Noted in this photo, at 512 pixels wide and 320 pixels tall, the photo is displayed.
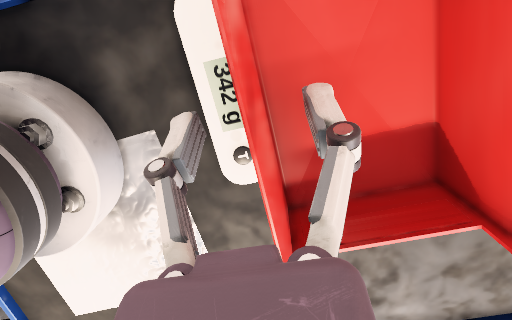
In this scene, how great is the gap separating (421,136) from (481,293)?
0.770ft

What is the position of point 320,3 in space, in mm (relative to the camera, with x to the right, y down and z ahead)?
(47, -115, 204)

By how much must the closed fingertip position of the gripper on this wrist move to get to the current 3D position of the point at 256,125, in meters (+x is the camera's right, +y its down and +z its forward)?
(0.002, -0.002, 0.009)

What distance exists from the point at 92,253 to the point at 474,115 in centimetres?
38.8

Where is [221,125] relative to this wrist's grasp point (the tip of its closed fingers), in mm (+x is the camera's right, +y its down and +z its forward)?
(-28, -15, 115)

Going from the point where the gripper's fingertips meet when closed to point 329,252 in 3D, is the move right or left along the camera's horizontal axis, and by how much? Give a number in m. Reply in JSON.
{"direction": "right", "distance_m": 0.021}

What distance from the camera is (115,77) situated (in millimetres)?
249

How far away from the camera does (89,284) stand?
33.9 centimetres

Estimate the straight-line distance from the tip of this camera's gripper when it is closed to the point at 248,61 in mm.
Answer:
57

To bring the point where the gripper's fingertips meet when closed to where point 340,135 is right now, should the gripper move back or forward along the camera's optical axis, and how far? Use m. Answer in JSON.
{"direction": "back", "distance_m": 0.033}

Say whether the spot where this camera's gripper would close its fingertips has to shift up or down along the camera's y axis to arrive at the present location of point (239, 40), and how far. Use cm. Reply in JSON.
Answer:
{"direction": "up", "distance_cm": 4.4}

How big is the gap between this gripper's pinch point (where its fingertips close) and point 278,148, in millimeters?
120

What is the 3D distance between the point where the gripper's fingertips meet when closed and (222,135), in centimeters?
12.2

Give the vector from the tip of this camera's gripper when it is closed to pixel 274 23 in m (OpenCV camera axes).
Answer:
(0.016, -0.088, 0.081)

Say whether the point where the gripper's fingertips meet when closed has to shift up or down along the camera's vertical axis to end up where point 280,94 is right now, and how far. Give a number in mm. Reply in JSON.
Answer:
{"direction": "up", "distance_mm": 39}

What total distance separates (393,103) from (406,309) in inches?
10.43

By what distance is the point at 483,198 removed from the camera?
198 mm

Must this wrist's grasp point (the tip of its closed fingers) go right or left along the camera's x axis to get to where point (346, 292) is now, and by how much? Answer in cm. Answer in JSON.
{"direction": "right", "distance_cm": 1.9}

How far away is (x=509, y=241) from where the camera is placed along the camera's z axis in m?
0.177

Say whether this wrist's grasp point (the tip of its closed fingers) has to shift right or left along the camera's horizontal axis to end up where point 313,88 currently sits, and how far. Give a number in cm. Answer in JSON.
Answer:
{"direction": "right", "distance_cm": 2.8}
